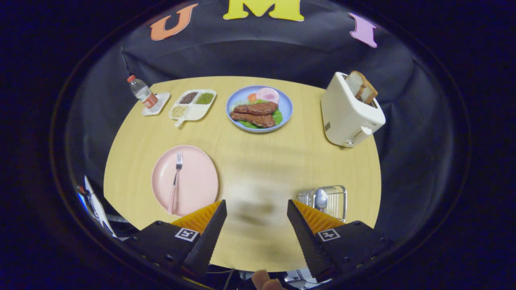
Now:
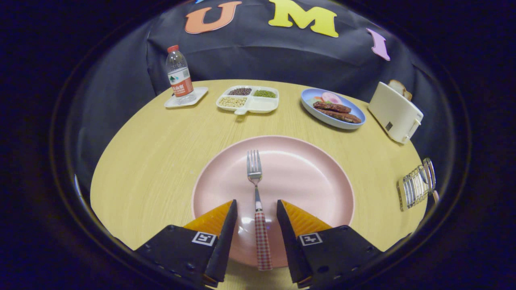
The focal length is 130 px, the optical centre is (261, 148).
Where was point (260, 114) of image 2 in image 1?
[194, 121]
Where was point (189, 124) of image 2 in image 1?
[155, 132]
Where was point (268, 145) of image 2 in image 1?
[184, 150]
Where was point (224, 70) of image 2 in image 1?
[189, 67]
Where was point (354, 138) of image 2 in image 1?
[264, 141]
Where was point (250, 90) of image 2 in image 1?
[195, 95]
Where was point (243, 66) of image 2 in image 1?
[204, 62]
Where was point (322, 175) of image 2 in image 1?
[208, 171]
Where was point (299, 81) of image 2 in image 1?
[254, 72]
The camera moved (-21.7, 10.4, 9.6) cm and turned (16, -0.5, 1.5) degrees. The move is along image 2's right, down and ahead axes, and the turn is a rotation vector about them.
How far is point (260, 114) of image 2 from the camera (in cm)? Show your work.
In image 1: (194, 121)
Lens distortion: too large to triangulate
Depth ≈ 29.7 cm
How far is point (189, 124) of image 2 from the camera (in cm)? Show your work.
In image 1: (155, 132)
Lens distortion: too large to triangulate
Depth ≈ 25.8 cm
